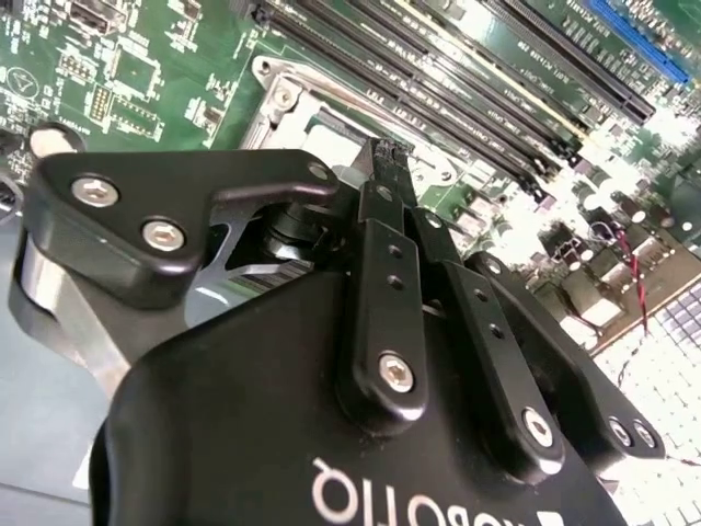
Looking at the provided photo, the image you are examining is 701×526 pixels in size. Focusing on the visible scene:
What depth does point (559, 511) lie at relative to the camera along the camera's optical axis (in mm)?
71

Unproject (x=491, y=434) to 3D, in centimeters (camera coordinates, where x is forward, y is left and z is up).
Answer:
(7.5, -2.5, -3.0)

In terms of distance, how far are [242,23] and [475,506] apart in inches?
7.00

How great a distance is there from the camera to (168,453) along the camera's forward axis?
0.052 meters

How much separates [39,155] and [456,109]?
188 mm

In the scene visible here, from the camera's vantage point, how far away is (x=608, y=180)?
20.1 centimetres

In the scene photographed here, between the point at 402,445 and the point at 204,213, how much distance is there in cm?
5.5

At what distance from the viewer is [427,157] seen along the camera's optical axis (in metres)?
0.200

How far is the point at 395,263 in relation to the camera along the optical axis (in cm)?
9.6

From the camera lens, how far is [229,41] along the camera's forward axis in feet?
0.568

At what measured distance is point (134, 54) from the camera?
0.176 m

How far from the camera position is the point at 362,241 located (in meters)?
0.099

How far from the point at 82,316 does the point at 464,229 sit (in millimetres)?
181

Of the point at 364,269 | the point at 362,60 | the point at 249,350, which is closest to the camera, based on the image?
the point at 249,350

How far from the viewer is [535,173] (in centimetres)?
19.9

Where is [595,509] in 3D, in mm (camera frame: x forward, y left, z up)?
(76, -44, -44)

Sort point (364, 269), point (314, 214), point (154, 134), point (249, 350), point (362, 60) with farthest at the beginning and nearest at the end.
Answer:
point (154, 134)
point (362, 60)
point (314, 214)
point (364, 269)
point (249, 350)

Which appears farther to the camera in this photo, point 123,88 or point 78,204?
point 123,88

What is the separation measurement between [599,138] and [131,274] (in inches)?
8.08

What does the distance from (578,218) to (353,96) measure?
0.132 meters

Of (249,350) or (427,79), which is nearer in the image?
(249,350)

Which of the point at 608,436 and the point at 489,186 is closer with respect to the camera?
the point at 608,436

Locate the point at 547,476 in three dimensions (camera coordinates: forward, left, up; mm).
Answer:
(71, -33, -35)
